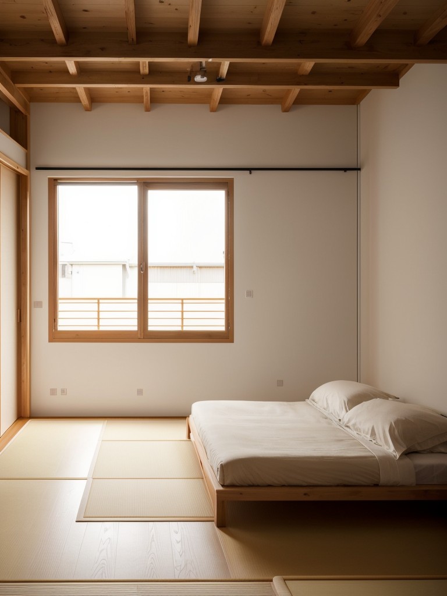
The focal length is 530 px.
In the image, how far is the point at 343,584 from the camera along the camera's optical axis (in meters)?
2.28

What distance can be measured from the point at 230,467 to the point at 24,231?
11.5 feet

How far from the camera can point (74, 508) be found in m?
3.13

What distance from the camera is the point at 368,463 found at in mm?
3033

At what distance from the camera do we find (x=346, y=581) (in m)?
2.30

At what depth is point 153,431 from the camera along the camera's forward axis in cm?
486

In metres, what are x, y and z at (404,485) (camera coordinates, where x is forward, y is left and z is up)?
(3.03, -1.03, -1.07)

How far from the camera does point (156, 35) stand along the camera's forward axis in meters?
3.96

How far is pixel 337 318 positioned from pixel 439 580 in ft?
11.3

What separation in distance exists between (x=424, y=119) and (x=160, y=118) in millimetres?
2640

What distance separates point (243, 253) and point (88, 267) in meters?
1.64

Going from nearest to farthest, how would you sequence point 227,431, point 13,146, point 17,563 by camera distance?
1. point 17,563
2. point 227,431
3. point 13,146

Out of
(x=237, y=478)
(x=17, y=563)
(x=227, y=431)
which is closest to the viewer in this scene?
(x=17, y=563)

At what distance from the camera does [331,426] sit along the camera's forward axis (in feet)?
12.4

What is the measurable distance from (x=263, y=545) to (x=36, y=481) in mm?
1728

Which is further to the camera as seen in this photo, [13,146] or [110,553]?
[13,146]

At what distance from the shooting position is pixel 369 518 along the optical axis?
10.1 feet

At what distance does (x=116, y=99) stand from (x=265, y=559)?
4537 millimetres

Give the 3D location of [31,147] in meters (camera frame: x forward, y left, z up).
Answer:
(5.39, 1.96, 1.53)

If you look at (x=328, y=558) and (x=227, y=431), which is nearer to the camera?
(x=328, y=558)

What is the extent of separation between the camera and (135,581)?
2299 millimetres

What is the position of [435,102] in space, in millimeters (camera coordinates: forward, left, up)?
(3945, -1583, 1457)

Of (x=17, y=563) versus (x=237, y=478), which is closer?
(x=17, y=563)
